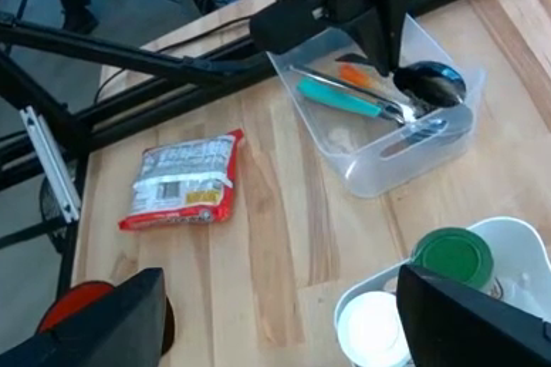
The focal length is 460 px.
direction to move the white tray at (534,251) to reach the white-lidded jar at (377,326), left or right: left
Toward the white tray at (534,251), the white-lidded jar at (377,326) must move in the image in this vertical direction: up.
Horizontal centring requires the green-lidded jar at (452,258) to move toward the left.
